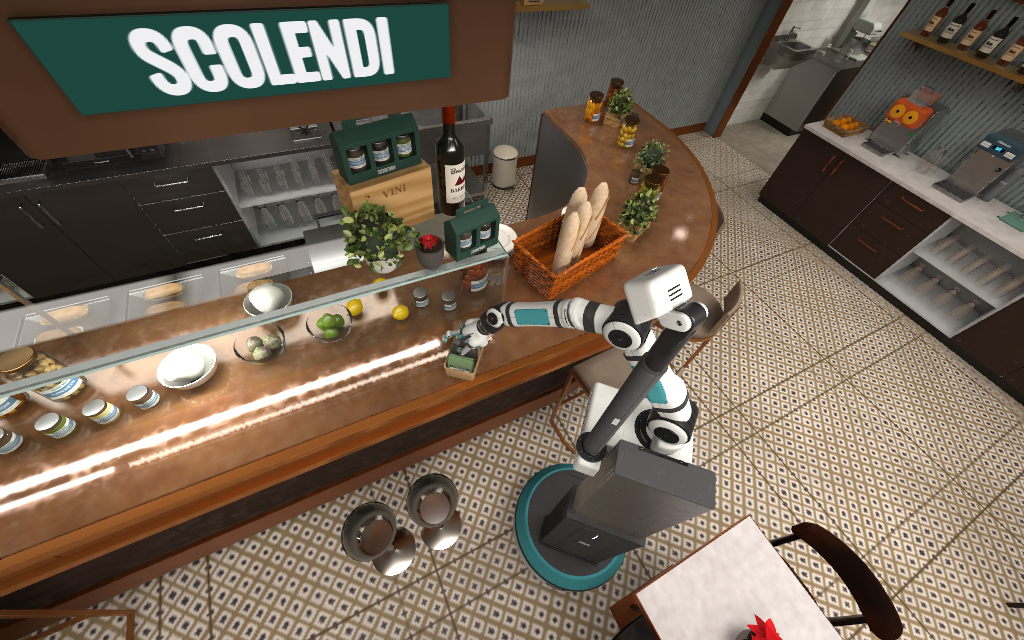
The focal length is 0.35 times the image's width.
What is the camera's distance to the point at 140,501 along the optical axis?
3.644ft

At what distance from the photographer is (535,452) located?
2468mm

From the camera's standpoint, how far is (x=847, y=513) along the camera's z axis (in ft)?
7.942

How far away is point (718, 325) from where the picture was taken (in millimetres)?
2124

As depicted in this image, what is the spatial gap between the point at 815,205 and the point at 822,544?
11.433 feet

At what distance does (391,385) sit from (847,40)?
7.151 metres

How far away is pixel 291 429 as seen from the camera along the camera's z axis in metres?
1.270

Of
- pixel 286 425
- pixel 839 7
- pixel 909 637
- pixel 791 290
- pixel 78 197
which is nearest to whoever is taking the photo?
pixel 286 425

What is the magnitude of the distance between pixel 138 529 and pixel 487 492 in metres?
1.546

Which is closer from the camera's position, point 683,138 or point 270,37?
point 270,37

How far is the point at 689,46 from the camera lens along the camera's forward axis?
417.3 cm

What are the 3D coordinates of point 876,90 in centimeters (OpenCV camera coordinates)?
(339.8, -213.9, 361.6)

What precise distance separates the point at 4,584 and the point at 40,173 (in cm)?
239.5

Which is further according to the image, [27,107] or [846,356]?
[846,356]

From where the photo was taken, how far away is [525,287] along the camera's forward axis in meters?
1.736

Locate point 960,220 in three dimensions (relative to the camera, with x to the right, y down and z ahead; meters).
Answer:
(3.435, -0.762, 2.970)

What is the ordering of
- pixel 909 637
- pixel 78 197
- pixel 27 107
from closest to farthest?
pixel 27 107
pixel 909 637
pixel 78 197

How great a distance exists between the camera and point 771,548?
1571 mm

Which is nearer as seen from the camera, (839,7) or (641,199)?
(641,199)

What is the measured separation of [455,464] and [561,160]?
217.0 cm

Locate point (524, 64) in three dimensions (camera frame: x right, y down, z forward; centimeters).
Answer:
(11.3, -231.9, 352.0)

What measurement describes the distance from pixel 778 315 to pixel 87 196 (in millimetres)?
5074

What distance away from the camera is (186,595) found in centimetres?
189.4
